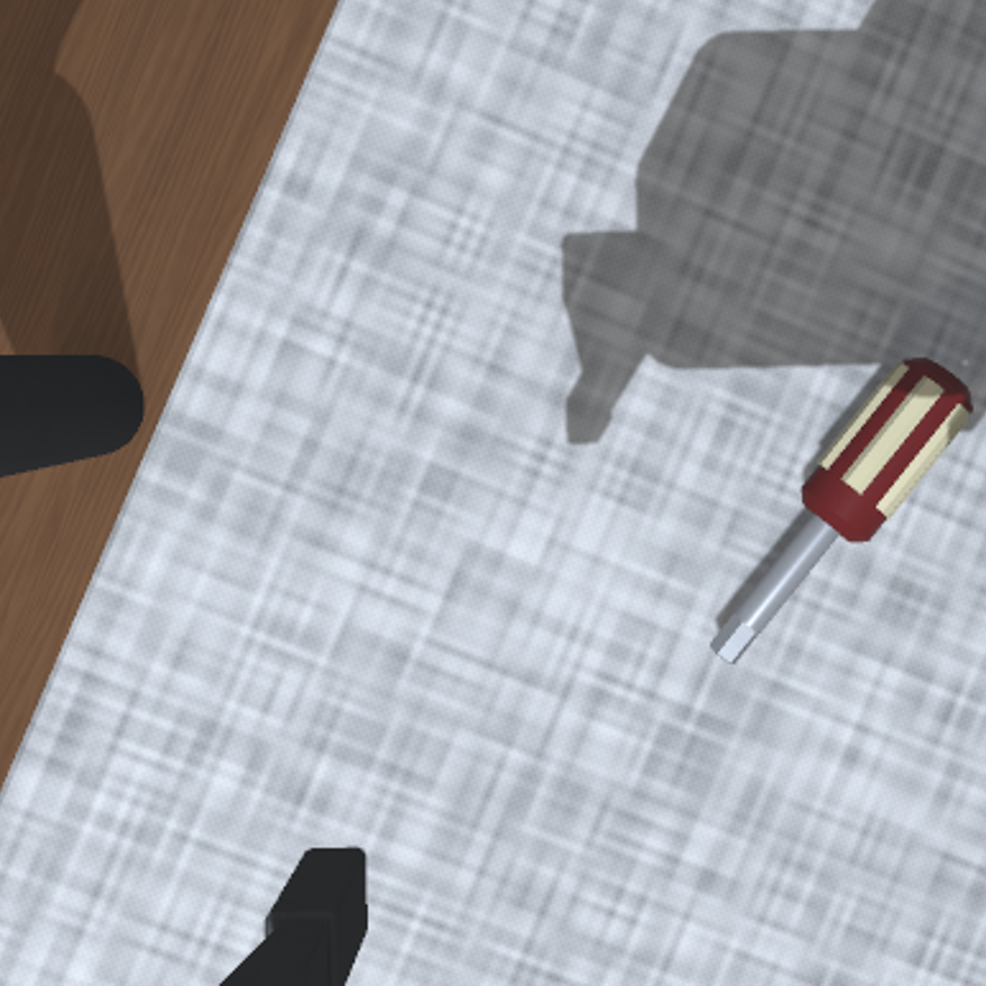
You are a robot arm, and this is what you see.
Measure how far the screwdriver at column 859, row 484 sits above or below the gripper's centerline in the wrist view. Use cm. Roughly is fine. Offset is 3 centimeters up.
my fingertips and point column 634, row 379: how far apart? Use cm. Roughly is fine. 15 centimeters.
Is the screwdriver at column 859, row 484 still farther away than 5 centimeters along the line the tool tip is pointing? Yes.
